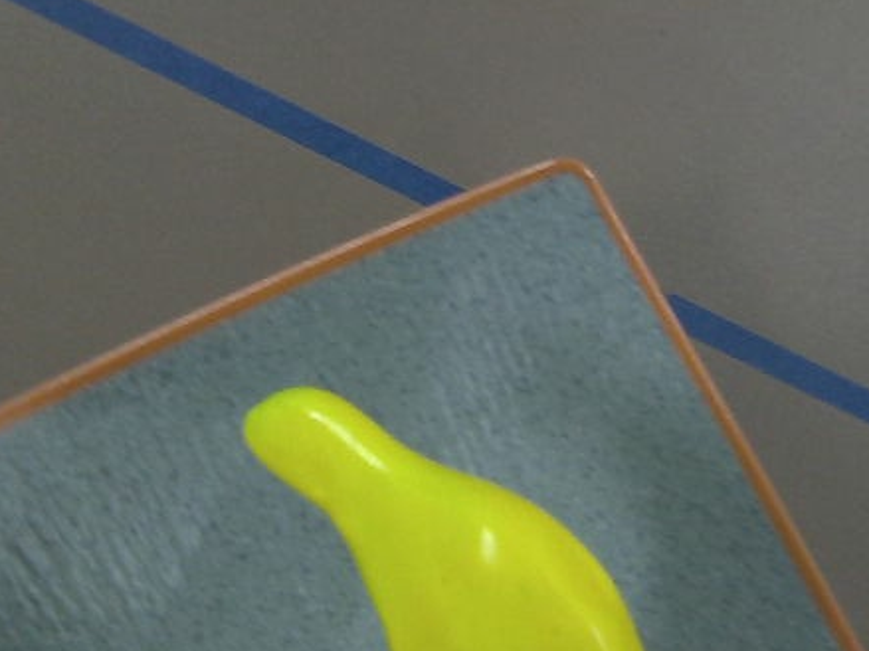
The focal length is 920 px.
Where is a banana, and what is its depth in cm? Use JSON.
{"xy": [513, 640], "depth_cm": 13.6}
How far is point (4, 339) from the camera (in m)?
0.240
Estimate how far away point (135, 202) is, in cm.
25.1
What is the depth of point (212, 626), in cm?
20.3
